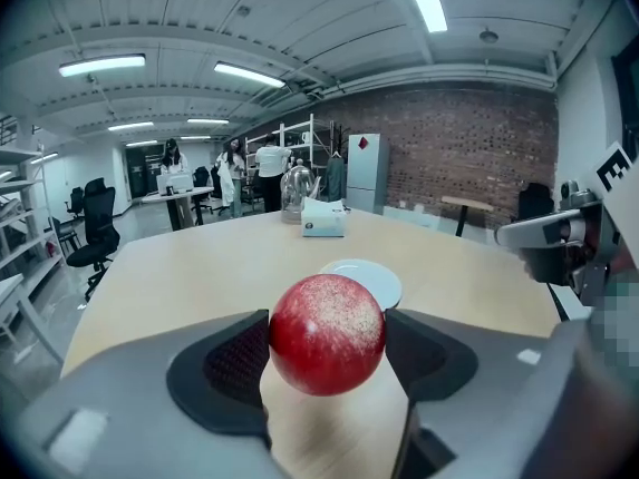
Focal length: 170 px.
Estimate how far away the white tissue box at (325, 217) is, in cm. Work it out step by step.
Physical size ~ 13.0 cm
Opposite edges: (301, 217), (346, 217)
Size in pixels = 346 - 301 = 45 px
Distance from the camera = focal length * physical size / size in pixels = 170 * 13.0 / 45 = 49.1 cm
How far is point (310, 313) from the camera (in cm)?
7.8
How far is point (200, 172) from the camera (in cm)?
350.1
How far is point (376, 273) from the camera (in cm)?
32.3
